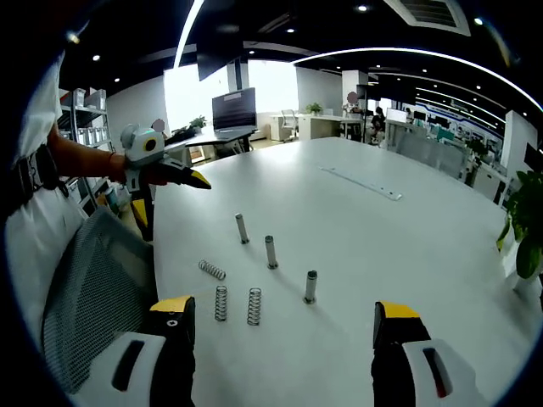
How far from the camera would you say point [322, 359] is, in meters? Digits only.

0.150

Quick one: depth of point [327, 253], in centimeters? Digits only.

28.5

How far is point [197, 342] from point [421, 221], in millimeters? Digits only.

494

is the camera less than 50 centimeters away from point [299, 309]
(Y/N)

Y

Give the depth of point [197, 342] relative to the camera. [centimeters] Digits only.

16.7

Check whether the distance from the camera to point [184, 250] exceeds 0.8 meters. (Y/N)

N

